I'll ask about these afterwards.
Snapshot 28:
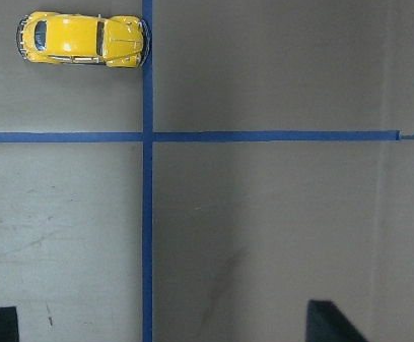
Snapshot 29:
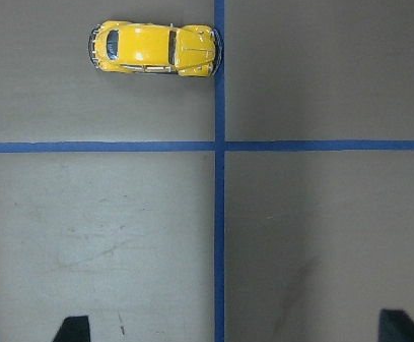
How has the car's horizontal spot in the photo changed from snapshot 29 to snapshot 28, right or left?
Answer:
left
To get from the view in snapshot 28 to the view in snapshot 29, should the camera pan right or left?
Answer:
left
